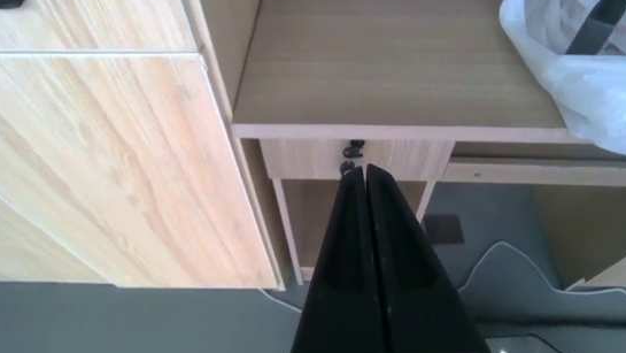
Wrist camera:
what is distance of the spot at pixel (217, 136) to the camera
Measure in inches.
21.8 inches.

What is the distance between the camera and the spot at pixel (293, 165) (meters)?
0.622 meters.

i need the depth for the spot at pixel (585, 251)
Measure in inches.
39.4 inches.

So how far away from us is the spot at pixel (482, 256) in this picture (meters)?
1.161 meters.

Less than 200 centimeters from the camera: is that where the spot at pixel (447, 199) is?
Yes.

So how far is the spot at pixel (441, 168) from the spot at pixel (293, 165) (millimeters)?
245 millimeters.

